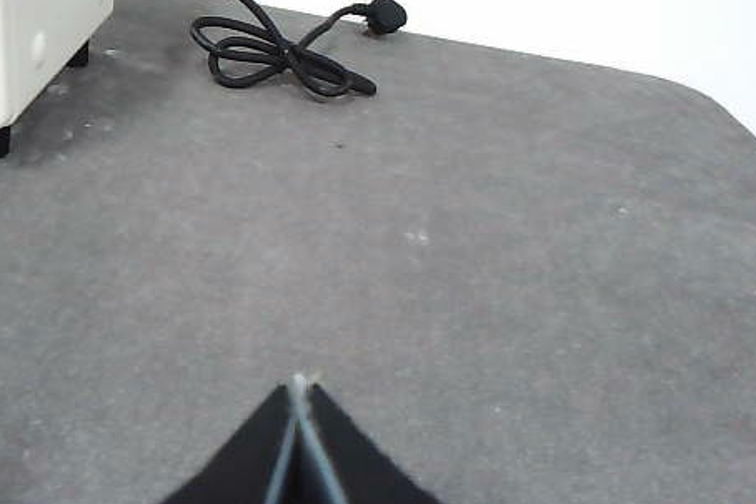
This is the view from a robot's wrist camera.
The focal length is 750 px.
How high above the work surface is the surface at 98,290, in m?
0.000 m.
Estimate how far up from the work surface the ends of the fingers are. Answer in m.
0.114 m.
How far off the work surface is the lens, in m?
0.209 m.
